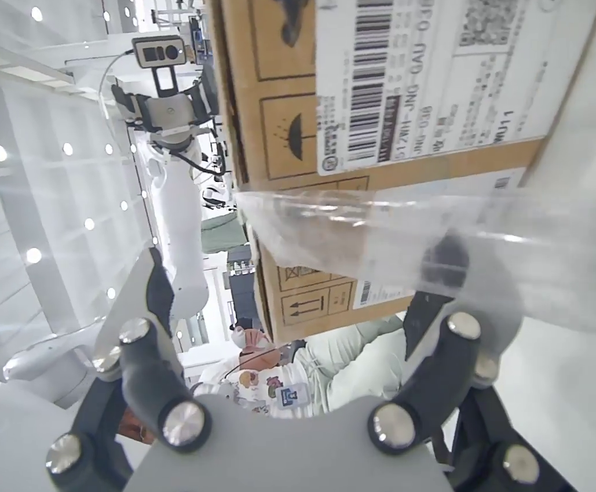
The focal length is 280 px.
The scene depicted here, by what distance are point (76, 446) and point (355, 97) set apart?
13.3 cm

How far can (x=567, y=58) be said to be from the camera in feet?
0.35

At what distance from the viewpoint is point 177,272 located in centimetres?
55.5

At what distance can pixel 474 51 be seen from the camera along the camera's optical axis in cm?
10.0

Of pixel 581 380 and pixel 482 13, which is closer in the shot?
pixel 482 13

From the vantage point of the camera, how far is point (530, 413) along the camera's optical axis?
7.02 inches

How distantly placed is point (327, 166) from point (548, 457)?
0.24m

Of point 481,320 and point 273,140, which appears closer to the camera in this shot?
point 481,320

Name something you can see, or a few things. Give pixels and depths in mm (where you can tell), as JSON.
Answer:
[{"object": "tape", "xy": [346, 228]}, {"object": "white label", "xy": [449, 55], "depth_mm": 100}]

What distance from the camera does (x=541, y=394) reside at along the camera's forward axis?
6.62 inches

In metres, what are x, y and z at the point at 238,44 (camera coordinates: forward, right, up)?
(0.082, -0.019, 0.064)

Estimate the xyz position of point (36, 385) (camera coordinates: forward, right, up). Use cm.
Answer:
(44.2, -44.3, -23.6)

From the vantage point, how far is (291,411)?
92.7 cm

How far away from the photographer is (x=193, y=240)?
54.8 centimetres

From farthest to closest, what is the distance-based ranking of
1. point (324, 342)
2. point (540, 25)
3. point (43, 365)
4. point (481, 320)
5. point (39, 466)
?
point (324, 342)
point (43, 365)
point (39, 466)
point (540, 25)
point (481, 320)

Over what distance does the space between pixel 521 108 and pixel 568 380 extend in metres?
0.16

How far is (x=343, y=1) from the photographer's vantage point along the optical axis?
3.18 inches

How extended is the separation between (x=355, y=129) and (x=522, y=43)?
0.257 ft
